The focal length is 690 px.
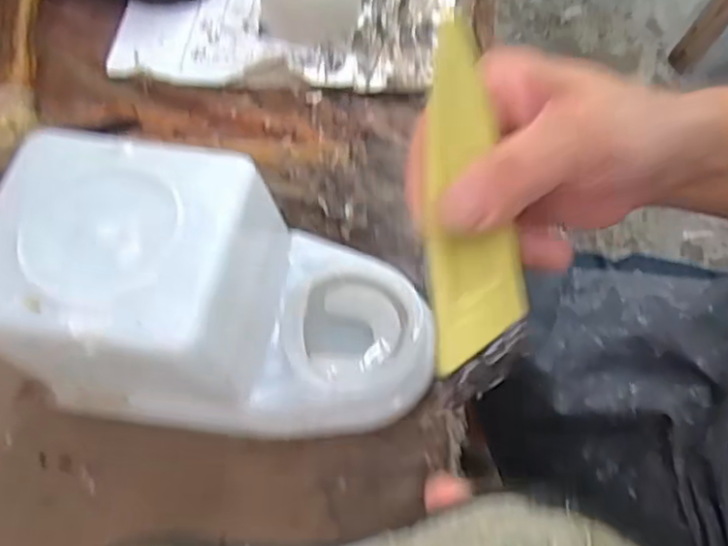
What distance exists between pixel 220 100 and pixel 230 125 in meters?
0.03

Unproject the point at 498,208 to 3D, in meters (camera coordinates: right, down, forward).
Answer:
(0.046, -0.022, 0.229)

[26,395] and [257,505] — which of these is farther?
[26,395]

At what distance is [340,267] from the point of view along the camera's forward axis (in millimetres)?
381

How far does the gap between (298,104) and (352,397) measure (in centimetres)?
21.9

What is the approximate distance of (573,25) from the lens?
4.460ft

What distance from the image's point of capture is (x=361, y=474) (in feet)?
1.21

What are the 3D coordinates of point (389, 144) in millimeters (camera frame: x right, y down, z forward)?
(18, -85, 455)

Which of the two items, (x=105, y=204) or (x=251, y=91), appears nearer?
(x=105, y=204)

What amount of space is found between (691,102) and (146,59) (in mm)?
368

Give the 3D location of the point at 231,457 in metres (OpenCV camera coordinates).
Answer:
(-0.068, 0.098, 0.380)

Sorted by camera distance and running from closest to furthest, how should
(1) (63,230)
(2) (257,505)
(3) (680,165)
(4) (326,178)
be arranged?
(3) (680,165)
(1) (63,230)
(2) (257,505)
(4) (326,178)

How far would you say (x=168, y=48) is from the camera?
49.9 centimetres

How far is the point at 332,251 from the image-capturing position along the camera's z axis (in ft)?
1.25

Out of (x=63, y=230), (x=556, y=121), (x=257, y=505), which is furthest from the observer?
(x=257, y=505)

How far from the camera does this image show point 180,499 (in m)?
0.38

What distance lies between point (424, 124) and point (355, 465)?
0.661 ft

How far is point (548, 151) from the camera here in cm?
22.4

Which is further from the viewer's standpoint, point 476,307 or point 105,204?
point 105,204

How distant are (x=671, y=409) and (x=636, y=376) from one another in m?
0.04

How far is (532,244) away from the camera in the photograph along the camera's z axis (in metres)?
0.25

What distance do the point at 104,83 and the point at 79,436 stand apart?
0.24 metres

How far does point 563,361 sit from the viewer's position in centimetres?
53.6
